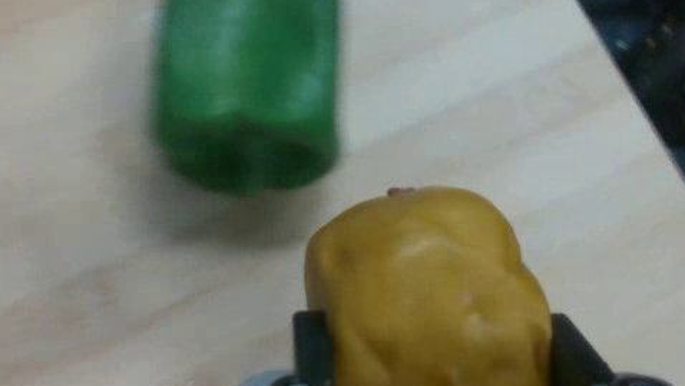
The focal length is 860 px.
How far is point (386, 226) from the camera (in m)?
0.18
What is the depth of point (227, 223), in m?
0.33
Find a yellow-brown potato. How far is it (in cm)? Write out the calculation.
Position in the image: (437, 336)
Edges: (334, 343), (550, 338)
Size in the image = sqrt((550 - 334)^2 + (343 - 338)^2) = 216 px
True size ≈ 4.1 cm
Distance = focal length * true size / size in the image = 860 * 4.1 / 216 = 16.3 cm
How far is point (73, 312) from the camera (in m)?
0.32
